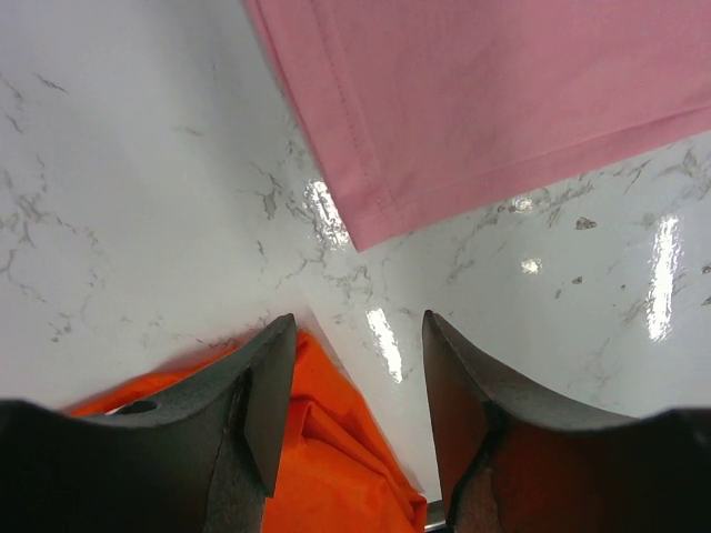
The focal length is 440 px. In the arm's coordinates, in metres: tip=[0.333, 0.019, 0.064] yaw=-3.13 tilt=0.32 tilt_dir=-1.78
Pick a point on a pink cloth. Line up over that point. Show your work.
Pink cloth: at (440, 108)
Spot straight below the gripper: (349, 245)
Offset right in the picture ≈ 0.035 m
Offset up in the picture ≈ 0.059 m
Picture right, in the arm's axes = (cos(yaw), sin(yaw)) = (cos(-3.13), sin(-3.13)) = (-1.000, -0.012)
Picture up, in the arm's axes = (-sin(yaw), cos(yaw)) = (0.012, -1.000)
Move = offset right × picture right + offset up × picture up = 0.035 × (-1.000, -0.012) + 0.059 × (0.012, -1.000) = (-0.034, -0.059) m
New position = tip + move = (0.333, 0.019) + (-0.034, -0.059) = (0.299, -0.040) m
Length of the move = √((-0.034)² + (-0.059)²) = 0.068 m
Already lined up (within 0.02 m)? 0.068 ≥ 0.02, so no
